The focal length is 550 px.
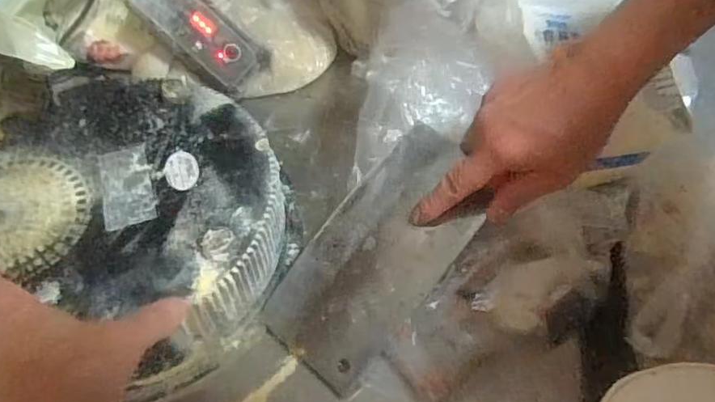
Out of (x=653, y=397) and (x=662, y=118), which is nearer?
(x=653, y=397)

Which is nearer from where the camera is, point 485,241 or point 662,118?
point 485,241

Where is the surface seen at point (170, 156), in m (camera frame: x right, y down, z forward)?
(-0.145, -0.034, 0.424)

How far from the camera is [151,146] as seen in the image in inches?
16.92

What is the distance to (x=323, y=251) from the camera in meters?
0.407

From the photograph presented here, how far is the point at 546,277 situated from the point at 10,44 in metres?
0.463

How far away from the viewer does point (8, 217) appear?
15.06 inches

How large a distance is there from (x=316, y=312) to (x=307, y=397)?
0.058 meters

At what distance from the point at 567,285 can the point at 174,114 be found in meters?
0.329

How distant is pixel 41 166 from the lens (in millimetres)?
414

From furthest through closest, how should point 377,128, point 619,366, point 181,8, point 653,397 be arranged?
point 181,8 → point 377,128 → point 619,366 → point 653,397

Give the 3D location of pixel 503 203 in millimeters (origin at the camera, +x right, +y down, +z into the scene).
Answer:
(96, 2, 367)

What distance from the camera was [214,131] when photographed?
43.9 cm

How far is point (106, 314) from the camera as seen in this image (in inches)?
13.33

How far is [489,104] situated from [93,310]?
285mm

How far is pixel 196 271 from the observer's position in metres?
0.360

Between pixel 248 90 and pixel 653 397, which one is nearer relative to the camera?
pixel 653 397

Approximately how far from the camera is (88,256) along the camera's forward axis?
0.369 metres

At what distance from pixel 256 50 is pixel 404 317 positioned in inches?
12.12

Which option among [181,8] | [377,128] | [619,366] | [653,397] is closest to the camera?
[653,397]

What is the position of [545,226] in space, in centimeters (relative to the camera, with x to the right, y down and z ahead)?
(13.3, 1.8, 39.4)

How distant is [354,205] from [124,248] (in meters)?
0.166

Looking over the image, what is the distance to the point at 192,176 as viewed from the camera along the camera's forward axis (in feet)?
1.347
